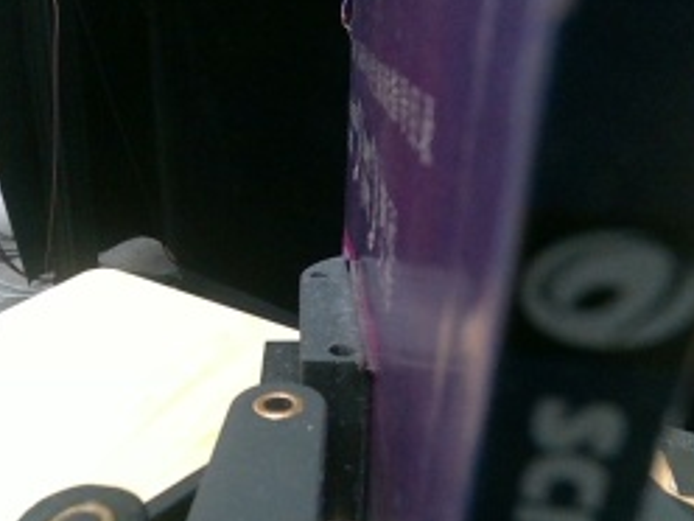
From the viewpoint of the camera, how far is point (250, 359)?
481 mm

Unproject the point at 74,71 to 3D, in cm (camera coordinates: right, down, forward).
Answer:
(-61.2, -42.3, 132.8)

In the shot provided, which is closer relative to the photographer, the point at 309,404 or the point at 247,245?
the point at 309,404

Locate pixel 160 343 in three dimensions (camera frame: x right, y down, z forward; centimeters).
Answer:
(-15.4, 6.8, 49.0)

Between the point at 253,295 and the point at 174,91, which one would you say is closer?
the point at 174,91

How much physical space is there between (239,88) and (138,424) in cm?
113.5

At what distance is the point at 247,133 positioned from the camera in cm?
144.1

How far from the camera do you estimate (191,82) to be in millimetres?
1461

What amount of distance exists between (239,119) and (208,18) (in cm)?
23.3

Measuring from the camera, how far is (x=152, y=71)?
150.9 cm

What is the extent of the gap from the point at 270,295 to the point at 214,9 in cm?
70.3

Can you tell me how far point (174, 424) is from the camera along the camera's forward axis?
40.5 cm

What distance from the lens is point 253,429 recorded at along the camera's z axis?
2.75 inches

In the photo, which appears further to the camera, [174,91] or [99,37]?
[174,91]

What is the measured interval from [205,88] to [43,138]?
39.1 cm

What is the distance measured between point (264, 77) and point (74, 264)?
67.2 centimetres

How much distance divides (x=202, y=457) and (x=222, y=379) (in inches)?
3.29

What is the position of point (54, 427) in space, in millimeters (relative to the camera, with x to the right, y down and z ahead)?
(-195, 111, 389)

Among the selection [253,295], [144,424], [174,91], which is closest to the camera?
[144,424]

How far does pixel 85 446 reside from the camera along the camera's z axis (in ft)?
1.236

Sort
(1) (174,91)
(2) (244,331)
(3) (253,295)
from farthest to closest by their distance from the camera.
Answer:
(3) (253,295) > (1) (174,91) > (2) (244,331)

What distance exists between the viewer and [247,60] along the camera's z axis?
137.1 centimetres

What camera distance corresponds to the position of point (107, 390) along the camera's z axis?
42.9 centimetres
